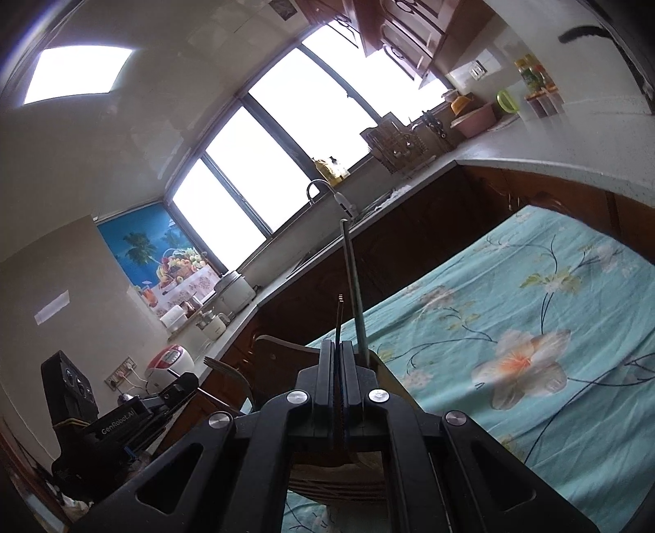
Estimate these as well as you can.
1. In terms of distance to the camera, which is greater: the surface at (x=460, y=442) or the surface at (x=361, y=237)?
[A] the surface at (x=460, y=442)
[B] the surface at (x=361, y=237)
[B]
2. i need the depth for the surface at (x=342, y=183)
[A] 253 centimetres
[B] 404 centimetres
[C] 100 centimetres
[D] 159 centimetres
[D]
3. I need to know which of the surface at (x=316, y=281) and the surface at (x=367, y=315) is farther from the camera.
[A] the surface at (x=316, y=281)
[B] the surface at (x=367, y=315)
[A]
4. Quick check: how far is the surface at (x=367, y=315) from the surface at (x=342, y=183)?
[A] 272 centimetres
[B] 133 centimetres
[B]
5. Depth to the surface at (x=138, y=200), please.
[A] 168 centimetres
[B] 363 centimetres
[A]
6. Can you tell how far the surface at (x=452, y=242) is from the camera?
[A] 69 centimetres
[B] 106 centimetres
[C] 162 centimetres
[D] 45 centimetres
[B]
